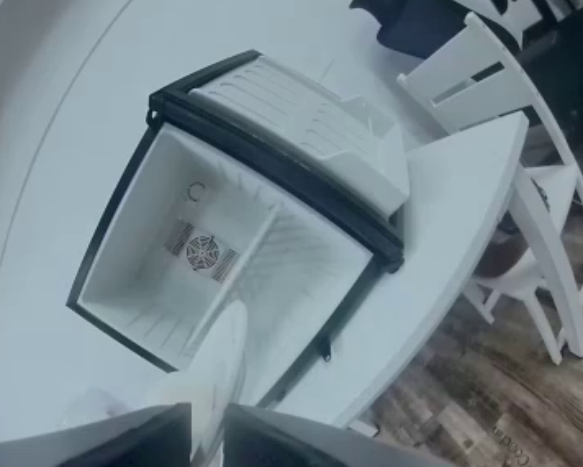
Measured from the camera, the closer of the spot at pixel (x=27, y=200) and the spot at pixel (x=113, y=244) is the spot at pixel (x=113, y=244).
The spot at pixel (x=130, y=207) lies at roughly 15 in from the camera.
The spot at pixel (x=372, y=290) lies at roughly 18 in from the camera.
Measured from the camera, the spot at pixel (x=110, y=233) is 14 in away.
Measured from the camera, the spot at pixel (x=138, y=274) is 22 in away.
Taking depth into account, the spot at pixel (x=130, y=207) and the spot at pixel (x=113, y=244) are 3 in apart.
The real-world distance between the spot at pixel (x=110, y=233) and the spot at pixel (x=100, y=208) is approximately 32 in.
The spot at pixel (x=100, y=208) has a depth from the camera of 36 in.
